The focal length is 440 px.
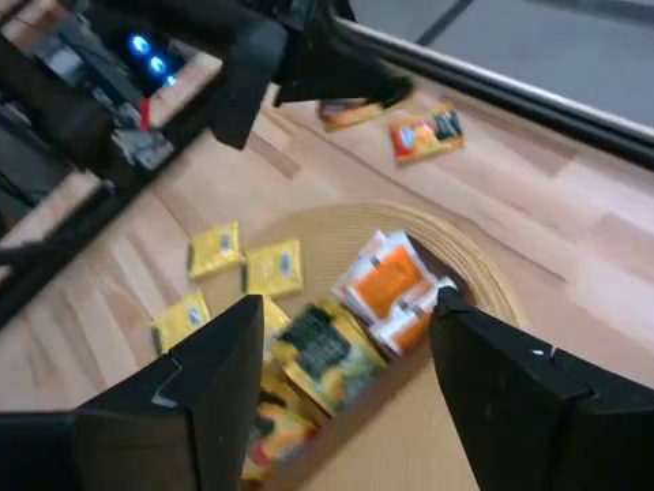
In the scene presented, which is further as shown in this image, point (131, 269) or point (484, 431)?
point (131, 269)

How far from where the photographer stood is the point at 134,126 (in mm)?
679

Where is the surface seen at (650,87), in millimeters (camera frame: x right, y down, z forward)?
(998, -485, 1387)

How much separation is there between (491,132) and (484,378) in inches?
17.77

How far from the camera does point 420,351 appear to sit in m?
0.370

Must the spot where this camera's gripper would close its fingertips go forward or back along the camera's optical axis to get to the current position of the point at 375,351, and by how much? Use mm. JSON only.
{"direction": "forward", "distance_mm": 271}

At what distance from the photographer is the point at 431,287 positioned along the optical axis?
1.111ft

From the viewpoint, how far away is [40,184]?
5.872ft

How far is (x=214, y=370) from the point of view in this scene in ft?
0.225

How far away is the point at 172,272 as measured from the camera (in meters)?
0.562

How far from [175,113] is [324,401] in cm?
52.5

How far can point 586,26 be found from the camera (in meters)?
1.592

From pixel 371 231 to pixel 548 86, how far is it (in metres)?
1.361

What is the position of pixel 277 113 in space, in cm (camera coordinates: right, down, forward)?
(-7.1, -18.8, 63.2)

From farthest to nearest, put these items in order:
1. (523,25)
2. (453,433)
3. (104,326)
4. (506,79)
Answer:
1. (523,25)
2. (104,326)
3. (506,79)
4. (453,433)

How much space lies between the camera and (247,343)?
0.285 ft

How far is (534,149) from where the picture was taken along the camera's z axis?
0.452m

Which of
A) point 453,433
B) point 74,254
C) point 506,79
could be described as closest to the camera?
point 453,433

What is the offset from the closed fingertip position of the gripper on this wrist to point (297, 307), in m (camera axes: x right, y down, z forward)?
(-0.038, 0.047, 0.356)

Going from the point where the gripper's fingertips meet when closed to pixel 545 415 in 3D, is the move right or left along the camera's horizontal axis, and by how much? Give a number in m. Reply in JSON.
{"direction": "right", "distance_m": 0.024}

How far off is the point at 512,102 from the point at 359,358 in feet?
1.029

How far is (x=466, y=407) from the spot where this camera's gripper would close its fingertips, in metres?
0.033

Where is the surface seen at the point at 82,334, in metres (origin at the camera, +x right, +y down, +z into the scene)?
(-0.319, 0.117, 0.568)

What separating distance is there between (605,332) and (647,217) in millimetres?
110

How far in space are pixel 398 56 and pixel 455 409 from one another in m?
0.562

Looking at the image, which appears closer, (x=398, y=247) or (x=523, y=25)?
(x=398, y=247)

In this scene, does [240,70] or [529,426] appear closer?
[529,426]
